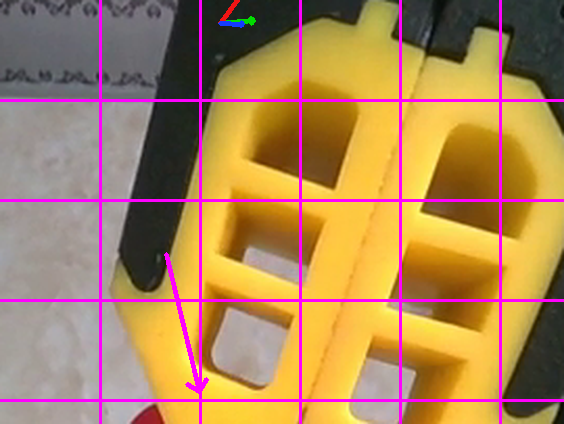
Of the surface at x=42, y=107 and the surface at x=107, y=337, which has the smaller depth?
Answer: the surface at x=107, y=337
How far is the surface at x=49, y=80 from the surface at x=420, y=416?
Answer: 801 millimeters
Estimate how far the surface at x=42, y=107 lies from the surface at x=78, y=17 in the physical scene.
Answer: 97 millimeters
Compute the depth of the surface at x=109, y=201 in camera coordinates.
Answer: 672 millimeters
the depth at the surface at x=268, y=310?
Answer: 94 millimeters
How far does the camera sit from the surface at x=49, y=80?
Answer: 840 millimeters
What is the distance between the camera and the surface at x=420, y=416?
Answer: 97 millimeters
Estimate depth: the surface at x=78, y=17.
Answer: 781 millimeters
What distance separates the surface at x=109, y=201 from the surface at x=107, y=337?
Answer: 133 millimeters
